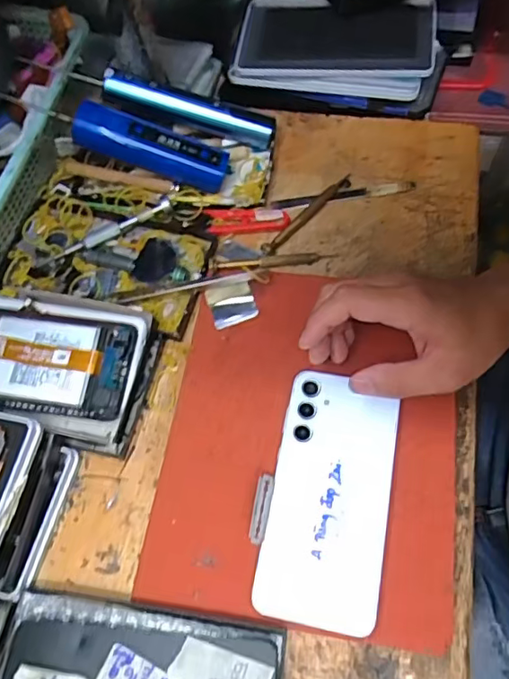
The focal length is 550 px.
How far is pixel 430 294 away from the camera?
348mm

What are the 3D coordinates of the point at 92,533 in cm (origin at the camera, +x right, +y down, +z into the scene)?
(-11.0, 13.2, 39.4)

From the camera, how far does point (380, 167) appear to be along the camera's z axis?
1.568 feet

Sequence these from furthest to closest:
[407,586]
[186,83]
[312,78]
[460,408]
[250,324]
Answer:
[186,83]
[312,78]
[250,324]
[460,408]
[407,586]

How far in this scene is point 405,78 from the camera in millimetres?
459

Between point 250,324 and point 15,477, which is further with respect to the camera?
point 250,324

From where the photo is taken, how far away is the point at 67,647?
34.6 cm

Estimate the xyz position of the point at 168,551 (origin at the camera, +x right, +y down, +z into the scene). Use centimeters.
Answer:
(-5.6, 13.9, 37.8)

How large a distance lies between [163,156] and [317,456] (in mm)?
271

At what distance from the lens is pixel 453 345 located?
34.8 cm

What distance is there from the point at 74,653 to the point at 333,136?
0.445 metres

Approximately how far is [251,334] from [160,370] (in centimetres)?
7.6

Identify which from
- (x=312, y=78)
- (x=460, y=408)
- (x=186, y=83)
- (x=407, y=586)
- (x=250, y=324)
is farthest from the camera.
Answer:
(x=186, y=83)

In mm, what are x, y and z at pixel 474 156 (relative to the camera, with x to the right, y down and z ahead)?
(196, -163, 473)

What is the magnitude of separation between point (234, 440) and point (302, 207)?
0.209 m

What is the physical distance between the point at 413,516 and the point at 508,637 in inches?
6.60

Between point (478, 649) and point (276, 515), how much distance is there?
0.688 ft

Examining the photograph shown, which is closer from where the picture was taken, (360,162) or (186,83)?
(360,162)

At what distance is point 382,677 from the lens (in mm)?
341

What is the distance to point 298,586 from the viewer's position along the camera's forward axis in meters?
0.353

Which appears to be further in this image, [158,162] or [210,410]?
[158,162]

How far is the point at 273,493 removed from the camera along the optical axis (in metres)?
0.373

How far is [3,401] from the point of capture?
0.404m
